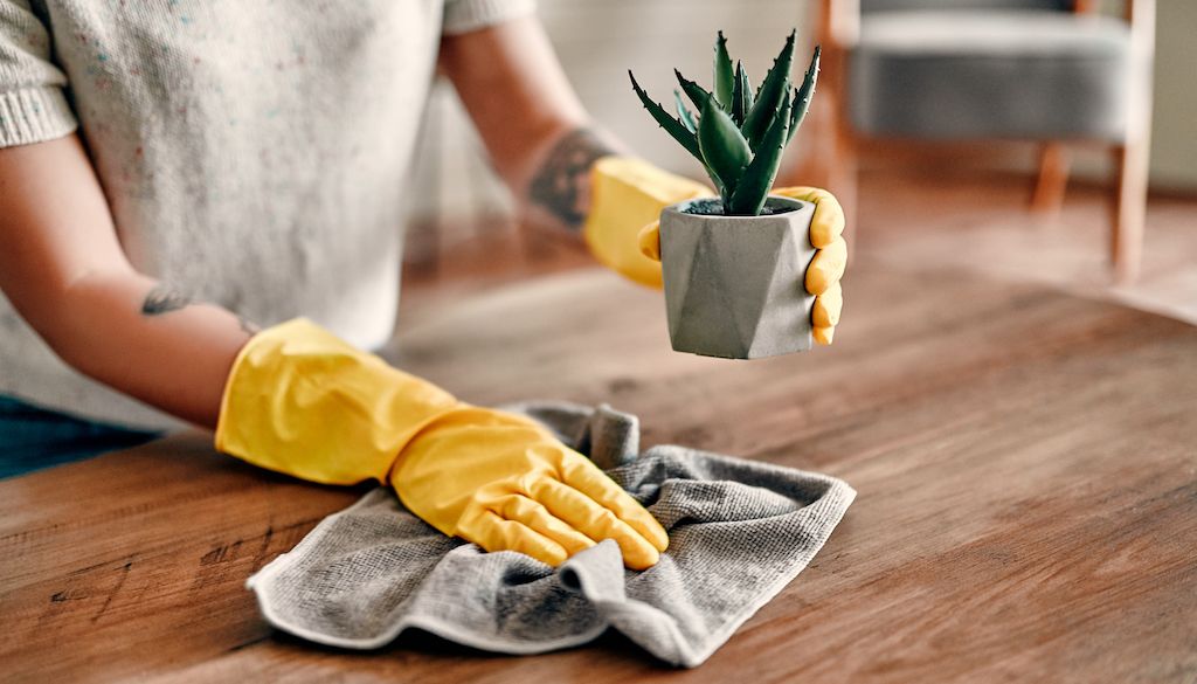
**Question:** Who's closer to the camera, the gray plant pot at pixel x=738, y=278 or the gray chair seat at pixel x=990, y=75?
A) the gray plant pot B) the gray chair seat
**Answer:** A) the gray plant pot

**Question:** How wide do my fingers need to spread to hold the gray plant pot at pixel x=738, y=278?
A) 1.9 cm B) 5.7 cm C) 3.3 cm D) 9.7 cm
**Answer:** D) 9.7 cm

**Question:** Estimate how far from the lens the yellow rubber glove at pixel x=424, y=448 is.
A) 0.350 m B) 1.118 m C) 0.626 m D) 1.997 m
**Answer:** B) 1.118 m

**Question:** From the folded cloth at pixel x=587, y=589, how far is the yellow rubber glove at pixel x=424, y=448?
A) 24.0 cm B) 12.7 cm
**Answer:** A) 24.0 cm

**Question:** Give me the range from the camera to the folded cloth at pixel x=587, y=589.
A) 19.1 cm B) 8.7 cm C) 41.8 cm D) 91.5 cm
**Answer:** D) 91.5 cm

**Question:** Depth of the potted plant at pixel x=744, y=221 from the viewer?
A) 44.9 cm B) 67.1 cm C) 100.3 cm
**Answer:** C) 100.3 cm

